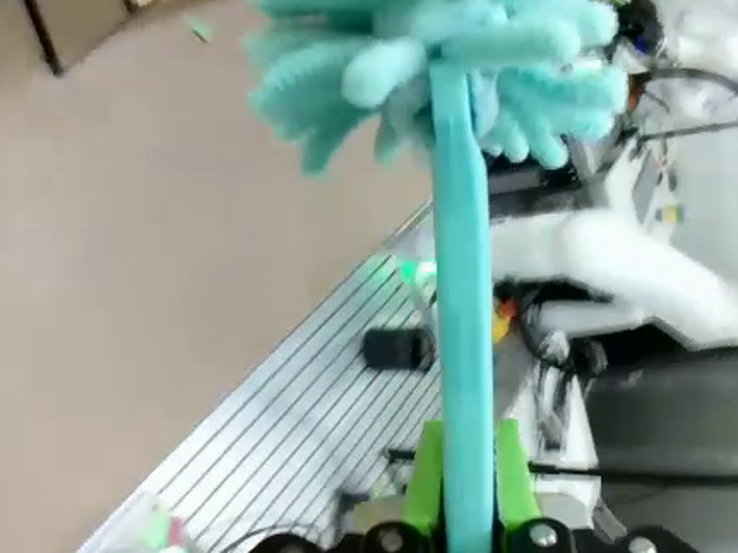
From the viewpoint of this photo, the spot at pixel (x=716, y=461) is 2.920 m away.
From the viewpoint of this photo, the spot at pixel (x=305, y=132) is 0.131 m away.
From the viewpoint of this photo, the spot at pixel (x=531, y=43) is 0.106 m away.
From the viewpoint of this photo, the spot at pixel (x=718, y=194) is 3.196 m away.
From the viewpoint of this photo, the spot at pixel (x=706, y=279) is 0.877 m away.
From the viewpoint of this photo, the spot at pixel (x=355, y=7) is 0.117 m away.
